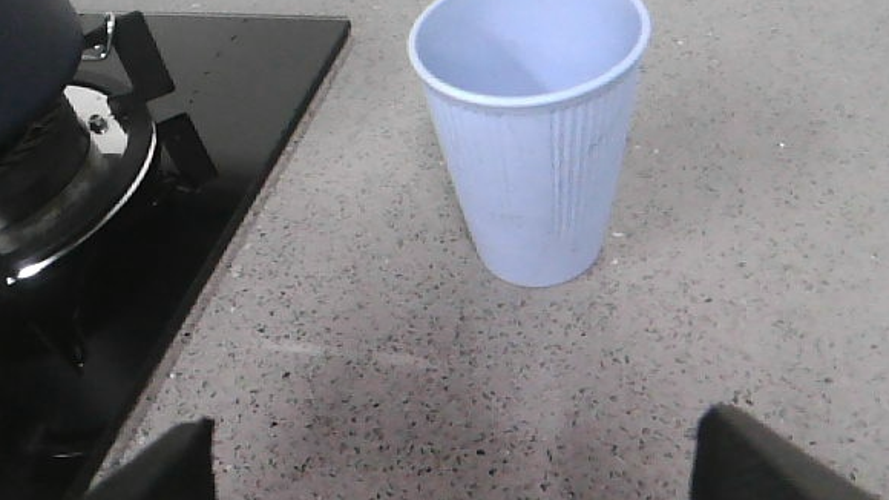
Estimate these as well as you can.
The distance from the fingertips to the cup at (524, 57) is 220mm.
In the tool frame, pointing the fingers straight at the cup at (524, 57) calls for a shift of 29mm right and 43mm up.
